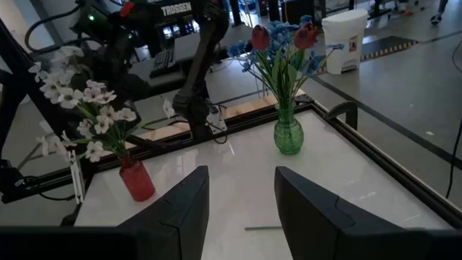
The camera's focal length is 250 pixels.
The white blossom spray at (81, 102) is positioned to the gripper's left.
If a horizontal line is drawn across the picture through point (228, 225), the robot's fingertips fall above it.
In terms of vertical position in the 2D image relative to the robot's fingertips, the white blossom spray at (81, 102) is further up.
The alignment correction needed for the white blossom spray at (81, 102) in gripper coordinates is 27.1 cm to the left and 5.1 cm down.
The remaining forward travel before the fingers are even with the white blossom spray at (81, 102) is 34.8 cm.
